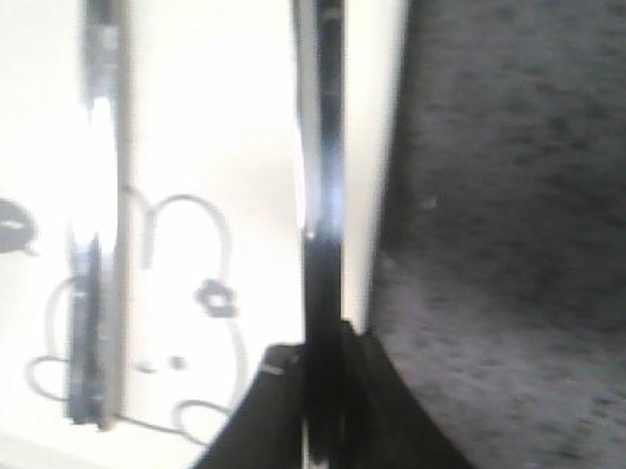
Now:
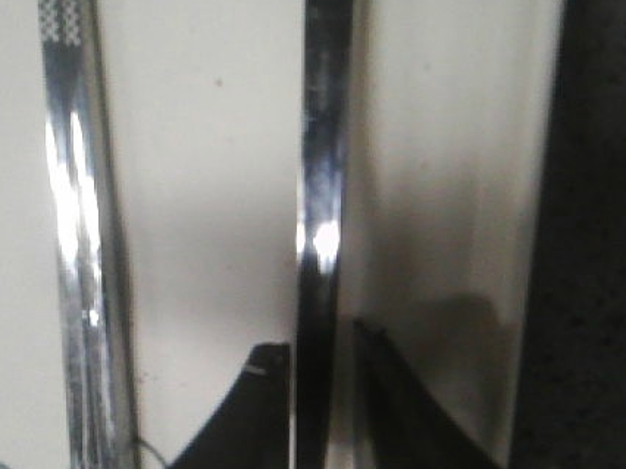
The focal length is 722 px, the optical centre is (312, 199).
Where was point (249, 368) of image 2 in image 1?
on the gripper
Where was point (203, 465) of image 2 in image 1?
on the gripper
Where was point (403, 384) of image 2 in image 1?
on the gripper
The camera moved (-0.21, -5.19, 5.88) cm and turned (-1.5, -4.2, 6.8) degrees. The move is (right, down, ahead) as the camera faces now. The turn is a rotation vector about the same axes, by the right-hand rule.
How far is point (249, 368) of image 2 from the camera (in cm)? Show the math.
In image 1: it moves with the camera, so can't triangulate
Depth by eye ≈ 10.2 cm
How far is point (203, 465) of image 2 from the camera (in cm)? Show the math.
In image 1: it moves with the camera, so can't triangulate
Depth by eye ≈ 7.8 cm
